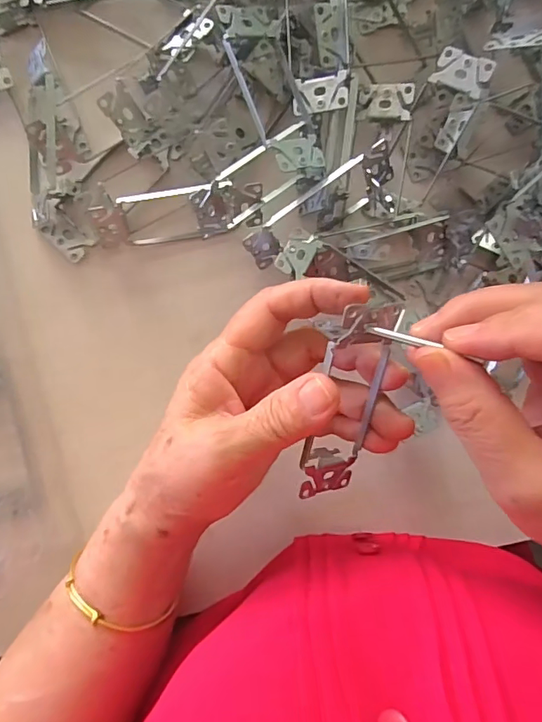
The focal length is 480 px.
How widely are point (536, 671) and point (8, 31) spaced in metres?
0.443

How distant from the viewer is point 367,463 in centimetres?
33.6

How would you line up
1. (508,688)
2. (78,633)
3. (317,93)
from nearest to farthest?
1. (508,688)
2. (78,633)
3. (317,93)

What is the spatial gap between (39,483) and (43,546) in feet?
0.136

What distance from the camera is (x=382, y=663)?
0.682ft

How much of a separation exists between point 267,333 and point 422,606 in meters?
0.145

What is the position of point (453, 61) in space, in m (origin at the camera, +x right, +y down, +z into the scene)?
(0.110, -0.182, 0.289)

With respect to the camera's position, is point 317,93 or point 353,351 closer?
point 353,351

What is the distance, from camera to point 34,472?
31.1 cm

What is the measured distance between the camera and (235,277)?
322 millimetres

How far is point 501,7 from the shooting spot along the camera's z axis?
0.295 m

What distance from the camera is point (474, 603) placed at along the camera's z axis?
8.83 inches

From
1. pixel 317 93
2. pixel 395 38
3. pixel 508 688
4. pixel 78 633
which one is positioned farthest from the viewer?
pixel 395 38

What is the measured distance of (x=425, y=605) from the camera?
22.6 centimetres

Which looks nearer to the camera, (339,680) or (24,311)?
(339,680)

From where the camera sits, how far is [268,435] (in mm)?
217

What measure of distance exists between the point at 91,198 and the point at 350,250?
0.558ft

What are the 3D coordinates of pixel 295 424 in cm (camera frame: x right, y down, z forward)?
(1.1, 2.8, 21.7)

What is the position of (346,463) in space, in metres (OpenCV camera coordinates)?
(0.039, 0.054, 0.257)

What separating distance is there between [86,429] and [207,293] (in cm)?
12.4

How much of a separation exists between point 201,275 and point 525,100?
25.3 centimetres

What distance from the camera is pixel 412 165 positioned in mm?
327

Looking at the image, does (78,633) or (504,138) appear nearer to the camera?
(78,633)
